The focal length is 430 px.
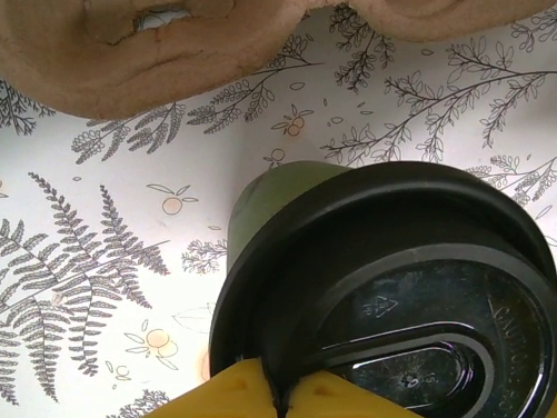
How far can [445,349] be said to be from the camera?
3.68 inches

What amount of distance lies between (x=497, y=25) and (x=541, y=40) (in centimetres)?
7.4

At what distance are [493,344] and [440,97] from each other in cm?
14.0

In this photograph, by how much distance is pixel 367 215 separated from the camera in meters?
0.090

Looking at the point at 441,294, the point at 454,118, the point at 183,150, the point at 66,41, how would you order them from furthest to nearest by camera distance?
the point at 454,118 > the point at 183,150 > the point at 66,41 > the point at 441,294

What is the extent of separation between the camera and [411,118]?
0.669ft

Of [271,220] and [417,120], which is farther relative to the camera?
[417,120]

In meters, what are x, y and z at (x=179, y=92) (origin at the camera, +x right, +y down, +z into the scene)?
(-0.031, -0.037, 0.138)

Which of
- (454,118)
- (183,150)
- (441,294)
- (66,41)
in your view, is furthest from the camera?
(454,118)

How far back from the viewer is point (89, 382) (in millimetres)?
206

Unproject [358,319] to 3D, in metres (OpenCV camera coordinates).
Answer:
(0.016, 0.022, 0.087)

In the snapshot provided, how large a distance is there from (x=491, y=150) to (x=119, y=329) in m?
0.202

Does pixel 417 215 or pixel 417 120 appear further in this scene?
pixel 417 120

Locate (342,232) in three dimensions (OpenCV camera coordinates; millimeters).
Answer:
(13, 5, 88)

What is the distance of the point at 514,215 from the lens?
0.311 ft

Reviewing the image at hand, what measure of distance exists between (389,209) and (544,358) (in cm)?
5.0

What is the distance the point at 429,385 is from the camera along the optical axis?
97mm

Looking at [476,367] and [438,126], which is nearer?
[476,367]

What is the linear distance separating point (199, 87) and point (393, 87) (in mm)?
99

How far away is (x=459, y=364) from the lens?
9.6 cm

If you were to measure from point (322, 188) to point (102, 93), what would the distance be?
0.280 feet

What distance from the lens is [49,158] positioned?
7.01 inches

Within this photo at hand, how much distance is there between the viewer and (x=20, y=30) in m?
0.133
